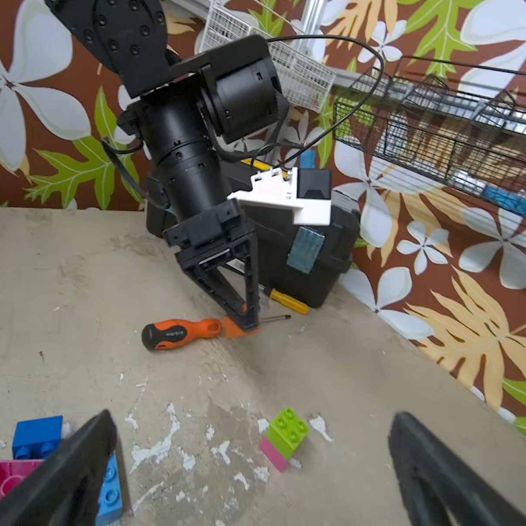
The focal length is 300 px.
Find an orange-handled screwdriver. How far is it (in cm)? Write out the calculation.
Pixel: (180, 332)
Endpoints: (142, 340), (222, 323)
Size in pixels = √((222 − 142)² + (340 − 323)²) = 82 px
True size ≈ 11.1 cm
Distance from the camera = focal length × true size / size in pixels = 300 × 11.1 / 82 = 40.6 cm
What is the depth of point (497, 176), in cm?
49.0
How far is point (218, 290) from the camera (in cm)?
25.8
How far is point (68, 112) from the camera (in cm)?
55.7
